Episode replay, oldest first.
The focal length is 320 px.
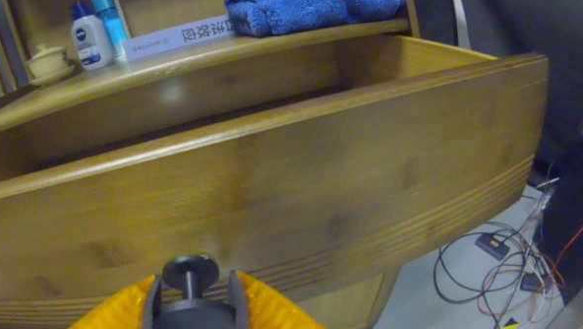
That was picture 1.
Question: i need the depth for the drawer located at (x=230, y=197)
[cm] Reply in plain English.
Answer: Its depth is about 13 cm.

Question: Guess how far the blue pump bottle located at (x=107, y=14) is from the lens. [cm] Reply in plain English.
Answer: 41 cm from the camera.

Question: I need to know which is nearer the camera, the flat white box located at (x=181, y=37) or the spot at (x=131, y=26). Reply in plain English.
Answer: Going with the flat white box located at (x=181, y=37).

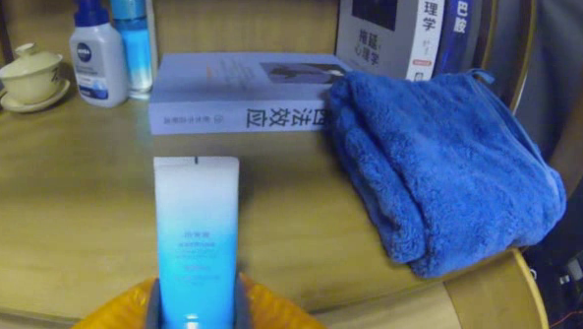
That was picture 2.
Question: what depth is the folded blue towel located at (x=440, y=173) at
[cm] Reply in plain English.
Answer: About 17 cm.

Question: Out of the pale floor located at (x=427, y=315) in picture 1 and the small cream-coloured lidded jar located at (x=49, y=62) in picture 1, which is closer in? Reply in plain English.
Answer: The small cream-coloured lidded jar sits closer.

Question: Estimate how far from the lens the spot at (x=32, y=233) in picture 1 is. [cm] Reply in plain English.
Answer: Depth: 10 cm.

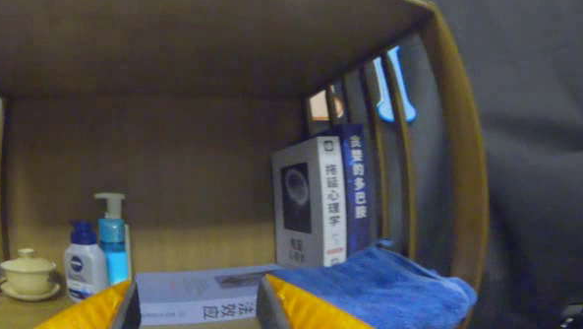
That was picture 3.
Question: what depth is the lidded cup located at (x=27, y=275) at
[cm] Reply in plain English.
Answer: I'd say 29 cm.

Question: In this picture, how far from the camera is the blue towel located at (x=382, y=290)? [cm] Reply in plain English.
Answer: That's 28 cm.

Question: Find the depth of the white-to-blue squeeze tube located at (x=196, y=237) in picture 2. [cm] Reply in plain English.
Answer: Looks like 12 cm.

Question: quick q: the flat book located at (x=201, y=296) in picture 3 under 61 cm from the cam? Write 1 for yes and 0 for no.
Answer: 1

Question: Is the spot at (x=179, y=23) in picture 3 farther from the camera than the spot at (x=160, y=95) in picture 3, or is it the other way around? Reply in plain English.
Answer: The spot at (x=160, y=95) in picture 3 sits farther back.

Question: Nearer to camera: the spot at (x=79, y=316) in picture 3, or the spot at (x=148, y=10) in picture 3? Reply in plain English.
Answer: It looks like the spot at (x=79, y=316) in picture 3 is nearer.

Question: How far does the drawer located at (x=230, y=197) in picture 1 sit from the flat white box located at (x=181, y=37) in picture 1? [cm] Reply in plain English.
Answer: Straight line: 37 cm.

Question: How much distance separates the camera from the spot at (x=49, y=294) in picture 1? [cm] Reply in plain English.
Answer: 12 cm, roughly.

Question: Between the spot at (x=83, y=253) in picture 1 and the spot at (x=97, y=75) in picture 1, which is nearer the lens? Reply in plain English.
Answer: That would be the spot at (x=83, y=253) in picture 1.

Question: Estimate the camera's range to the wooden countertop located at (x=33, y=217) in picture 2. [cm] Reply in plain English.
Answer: Looks like 16 cm.

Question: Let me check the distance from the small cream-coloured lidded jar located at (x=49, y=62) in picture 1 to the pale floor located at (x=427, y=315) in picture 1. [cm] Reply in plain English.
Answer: Estimated: 103 cm.

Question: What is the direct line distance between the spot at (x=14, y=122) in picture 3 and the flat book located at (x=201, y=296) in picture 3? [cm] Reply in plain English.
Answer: Around 44 cm.

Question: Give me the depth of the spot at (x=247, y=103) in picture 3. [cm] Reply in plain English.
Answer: About 58 cm from the camera.

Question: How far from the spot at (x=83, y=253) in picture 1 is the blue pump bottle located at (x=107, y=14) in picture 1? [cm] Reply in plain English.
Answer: roughly 49 cm

